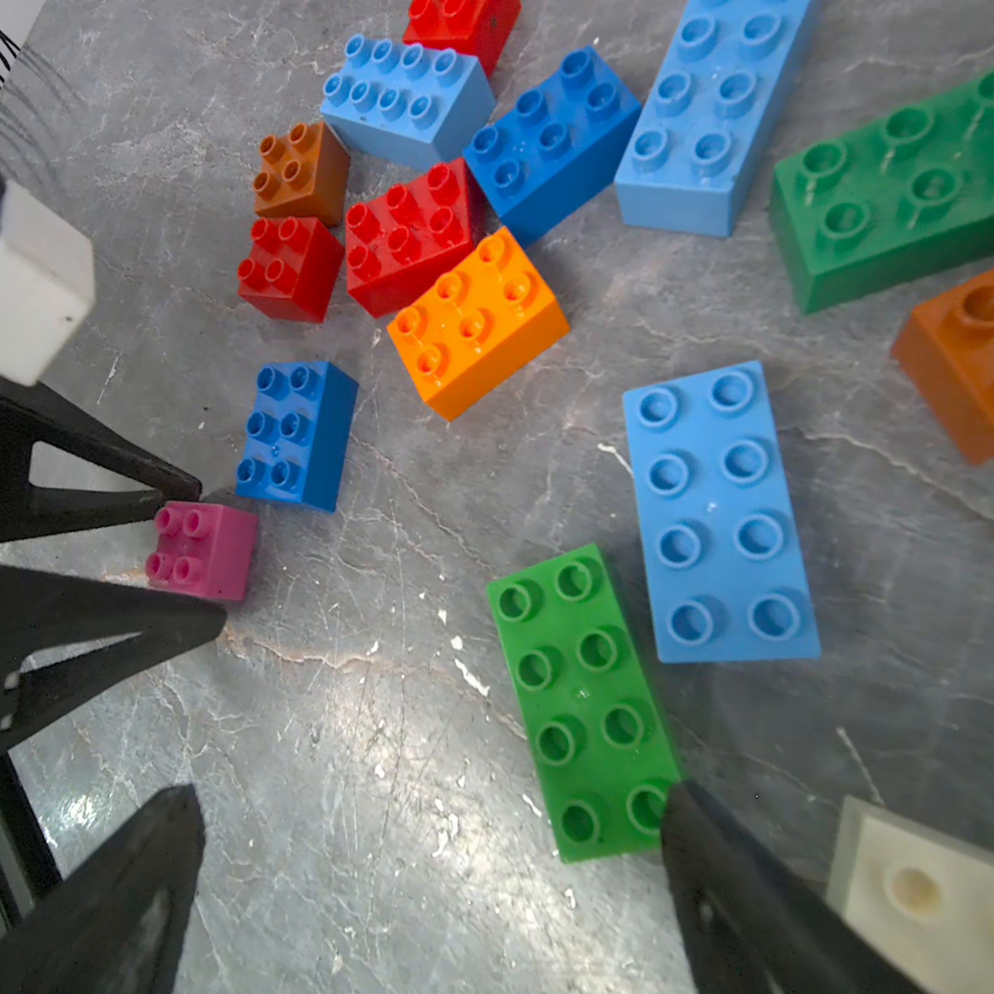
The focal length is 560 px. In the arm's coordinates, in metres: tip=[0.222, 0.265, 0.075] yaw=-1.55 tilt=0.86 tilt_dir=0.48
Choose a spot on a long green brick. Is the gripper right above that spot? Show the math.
Long green brick: pixel (582, 703)
Where the gripper would land: (520, 771)
Error right in the image ≈ 0.015 m
Error up in the image ≈ 0.016 m
Image right, in the arm's axes = (cos(yaw), sin(yaw)) = (cos(-1.55), sin(-1.55)) = (0.021, -1.000)
Image up, in the arm's axes = (-sin(yaw), cos(yaw)) = (1.000, 0.021)
Move = error right × image right + error up × image up = 0.015 × (0.021, -1.000) + 0.016 × (1.000, 0.021) = (0.016, -0.015) m
New position = tip + move = (0.222, 0.265) + (0.016, -0.015) = (0.238, 0.250) m
Distance to move = √(0.016² + (-0.015)²) = 0.022 m
Lined up (within 0.02 m)? 0.022 ≥ 0.02, so no
